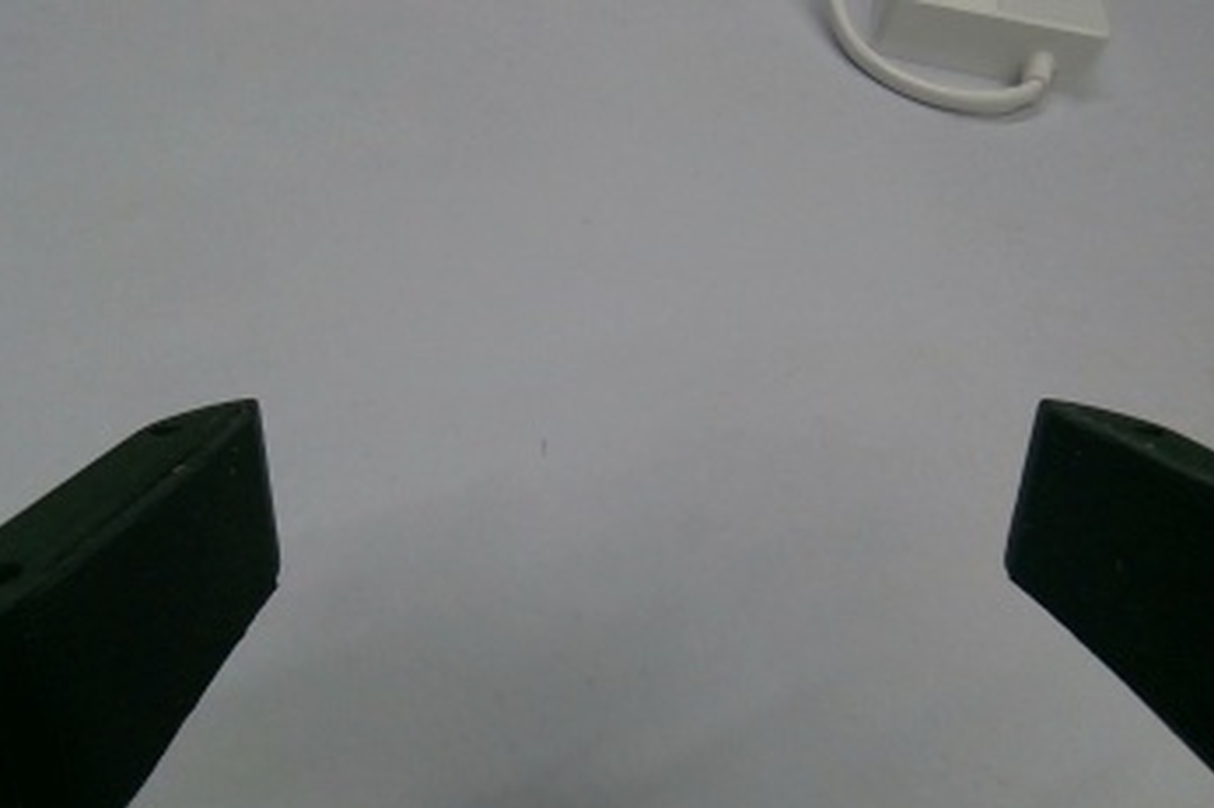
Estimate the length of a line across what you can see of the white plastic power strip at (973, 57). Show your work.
True span: about 9.5 cm
Endpoints: (851, 57), (1093, 57)
Span in pixels = 1093 - 851 = 242 px
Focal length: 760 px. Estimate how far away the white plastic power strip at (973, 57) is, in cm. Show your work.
Depth = focal length * true span / span in pixels = 760 * 9.5 / 242 = 29.8 cm
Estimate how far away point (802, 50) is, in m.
0.314
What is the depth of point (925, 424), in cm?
19.2
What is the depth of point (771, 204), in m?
0.245
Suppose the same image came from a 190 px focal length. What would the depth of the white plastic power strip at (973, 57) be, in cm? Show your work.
Depth = focal length * true span / span in pixels = 190 * 9.5 / 242 = 7.5 cm
